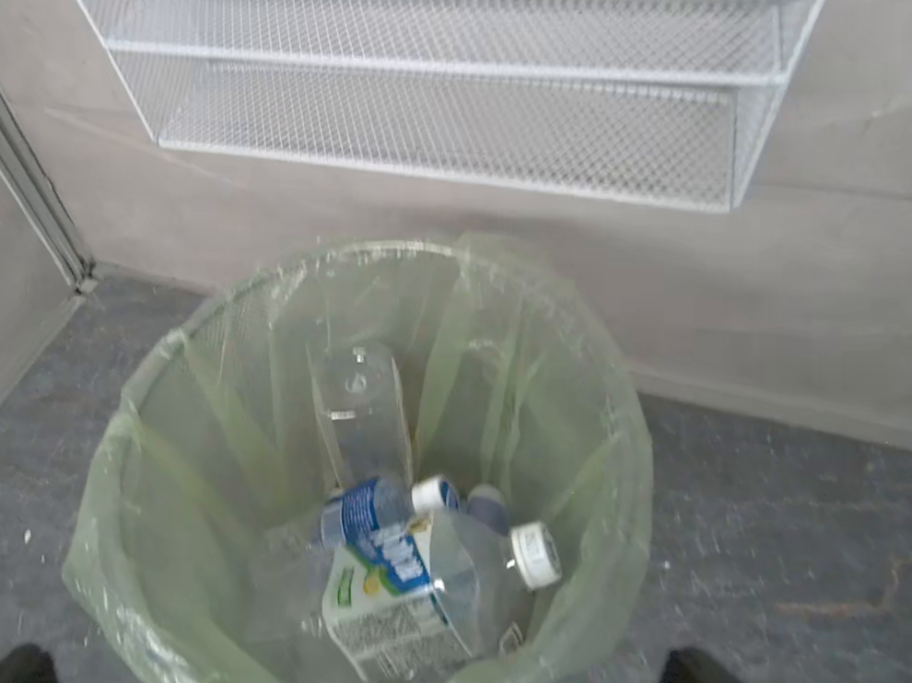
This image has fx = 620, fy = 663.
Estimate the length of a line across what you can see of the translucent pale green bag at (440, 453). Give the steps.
Physical size ≈ 26.2 cm
Opposite edges: (138, 676), (606, 332)
Apparent size = √((606 − 138)² + (676 − 332)²) = 581 px
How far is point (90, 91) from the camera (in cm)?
65.4
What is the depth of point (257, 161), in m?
0.63
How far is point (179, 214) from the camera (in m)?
0.73
